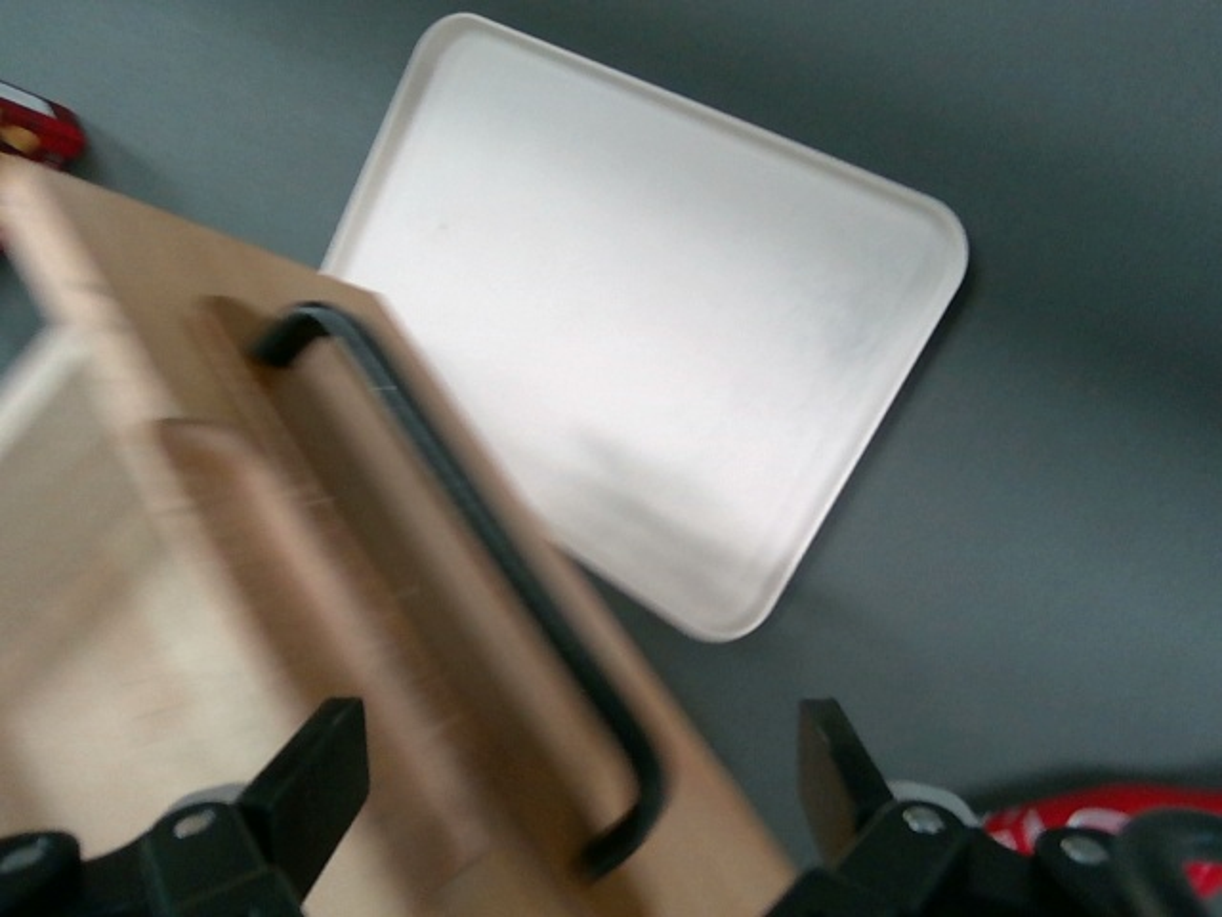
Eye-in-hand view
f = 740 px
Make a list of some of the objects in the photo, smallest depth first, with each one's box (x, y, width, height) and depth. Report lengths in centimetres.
wooden drawer: [0, 162, 792, 753], 16.1 cm
red can: [983, 783, 239, 115], 34.6 cm
white rectangular tray: [325, 15, 641, 625], 43.5 cm

